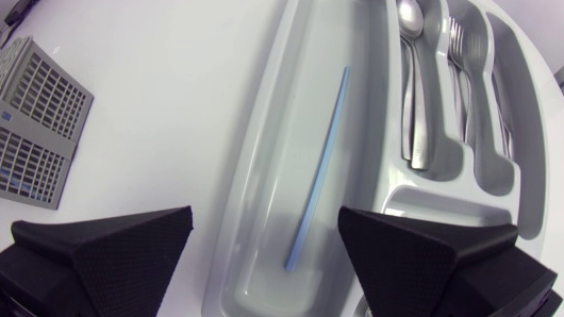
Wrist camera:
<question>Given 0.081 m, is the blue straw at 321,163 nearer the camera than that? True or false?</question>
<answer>False.</answer>
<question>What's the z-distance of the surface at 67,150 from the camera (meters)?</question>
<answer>0.179 m.</answer>
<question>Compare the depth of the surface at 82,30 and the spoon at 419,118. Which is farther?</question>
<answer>The surface at 82,30.</answer>
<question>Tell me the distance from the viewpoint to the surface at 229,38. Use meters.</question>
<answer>0.225 m.</answer>
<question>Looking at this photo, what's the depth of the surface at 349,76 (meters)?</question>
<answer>0.205 m.</answer>
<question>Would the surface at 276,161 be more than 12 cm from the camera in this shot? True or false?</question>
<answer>True.</answer>
